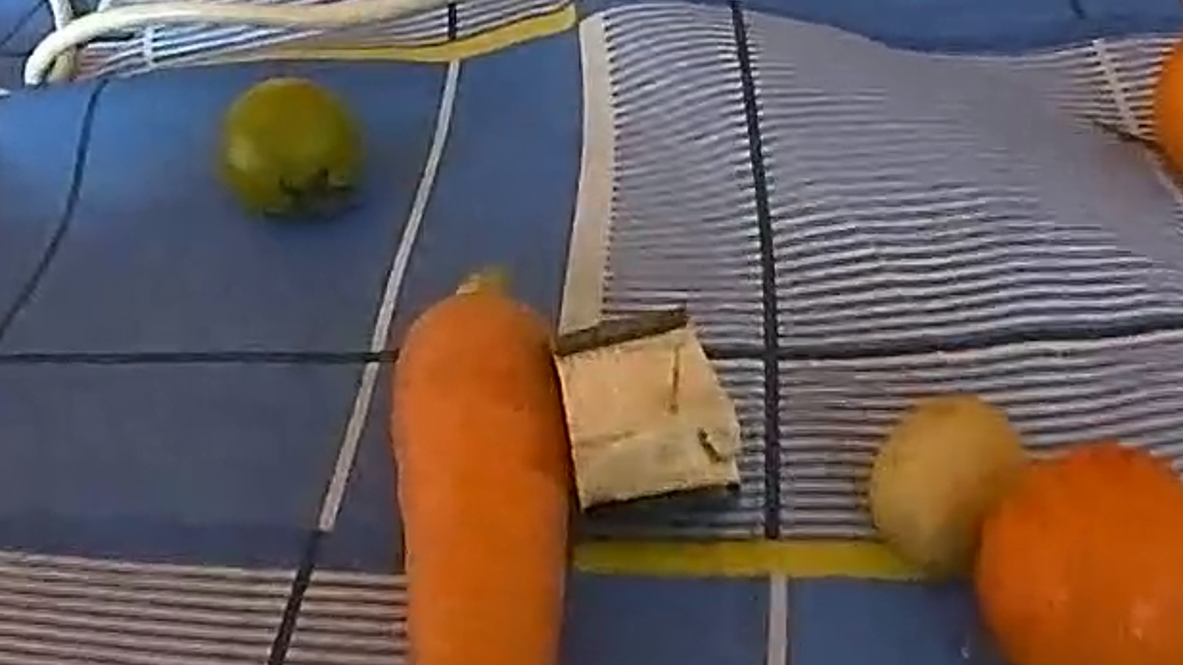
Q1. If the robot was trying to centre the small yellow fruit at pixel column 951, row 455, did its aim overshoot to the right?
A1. no

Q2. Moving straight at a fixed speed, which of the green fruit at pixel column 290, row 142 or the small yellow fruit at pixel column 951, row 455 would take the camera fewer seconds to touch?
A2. the small yellow fruit

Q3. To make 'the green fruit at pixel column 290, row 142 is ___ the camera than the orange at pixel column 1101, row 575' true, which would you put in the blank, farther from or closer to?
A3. farther from

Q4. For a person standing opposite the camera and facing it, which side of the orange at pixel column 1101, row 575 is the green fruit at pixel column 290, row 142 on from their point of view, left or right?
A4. right

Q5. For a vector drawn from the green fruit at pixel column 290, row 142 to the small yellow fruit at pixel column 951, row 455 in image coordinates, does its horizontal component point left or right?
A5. right

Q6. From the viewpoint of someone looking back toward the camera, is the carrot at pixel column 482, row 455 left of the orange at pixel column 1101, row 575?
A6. no

